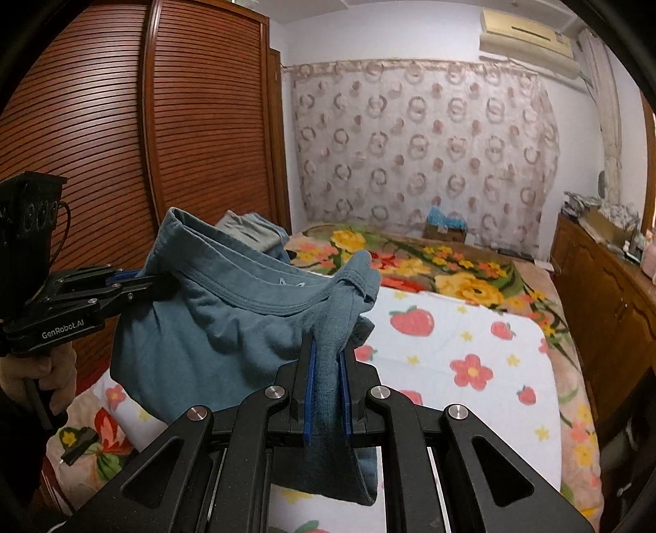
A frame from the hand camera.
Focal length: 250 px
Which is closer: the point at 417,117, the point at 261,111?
the point at 261,111
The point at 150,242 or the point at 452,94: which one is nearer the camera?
the point at 150,242
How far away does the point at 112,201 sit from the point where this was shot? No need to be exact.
around 22 inches
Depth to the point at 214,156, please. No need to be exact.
around 36 inches
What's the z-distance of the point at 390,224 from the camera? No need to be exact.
around 83 inches
